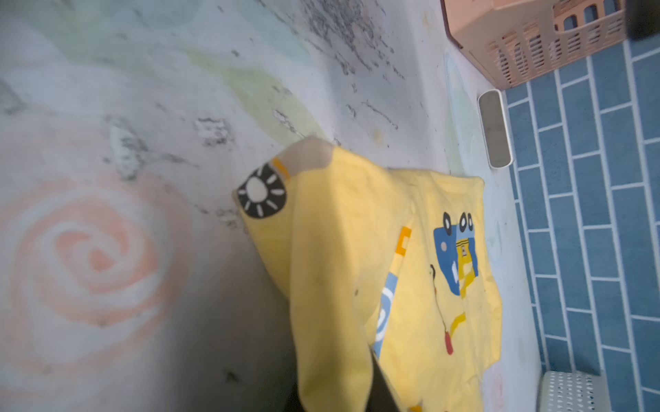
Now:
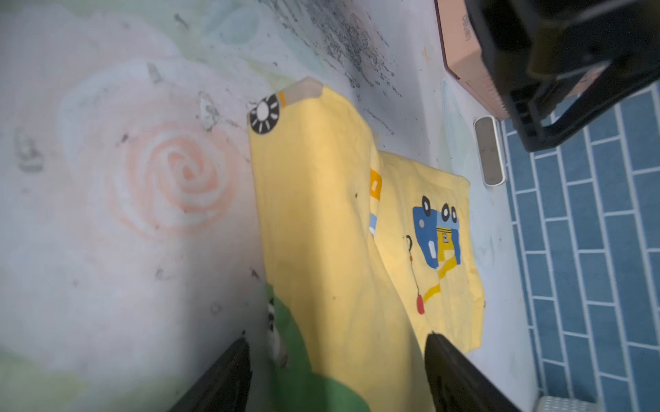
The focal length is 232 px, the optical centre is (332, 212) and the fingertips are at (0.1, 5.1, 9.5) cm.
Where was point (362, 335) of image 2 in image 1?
out of view
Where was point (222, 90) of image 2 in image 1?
[149, 107]
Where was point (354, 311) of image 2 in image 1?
out of view
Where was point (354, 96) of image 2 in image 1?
[349, 87]
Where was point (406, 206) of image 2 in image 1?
[428, 231]
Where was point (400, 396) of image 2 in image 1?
out of view
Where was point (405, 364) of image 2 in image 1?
out of view
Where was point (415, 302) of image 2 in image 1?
[443, 344]
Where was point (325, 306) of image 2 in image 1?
out of view
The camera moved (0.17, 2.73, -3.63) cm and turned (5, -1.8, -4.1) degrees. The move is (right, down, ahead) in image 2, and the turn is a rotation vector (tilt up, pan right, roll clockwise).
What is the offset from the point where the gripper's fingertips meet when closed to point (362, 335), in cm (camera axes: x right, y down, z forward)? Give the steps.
Match in image 1: out of view, so can't triangulate
Depth ≈ 8.0 cm
Right of the camera ≈ 1.0 cm
Down from the camera ≈ 4.0 cm
Offset = (right, down, depth) − fingertips = (1.0, 4.0, 8.0) − (0.1, 5.1, 9.5) = (0.9, -1.1, -1.5) cm
Between the fingers? maybe
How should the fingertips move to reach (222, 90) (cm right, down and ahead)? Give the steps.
Match in image 1: (149, 107)
Lens distortion: small
Without the rotation = (149, 107) rotated by (-5, 1.8, 4.1) degrees = (174, 121)
Shift in x = 174 − 222 = -48 px
Pixels from centre = 174 − 332 = -158 px
Depth = (focal length × move right − pixels from centre × move ahead) ÷ shift = (232 × 0.17 − (-158) × (-3.63)) ÷ (-48) = (39.44 − 573.54) ÷ (-48) = -534.1 ÷ (-48) = 11.1 cm
Right of the camera ≈ -5.3 cm
Down from the camera ≈ -5.5 cm
Offset = (right, down, depth) − fingertips = (-5.3, -5.5, 11.1) − (0.1, 5.1, 9.5) = (-5.4, -10.6, 1.6) cm
Between the fingers? no
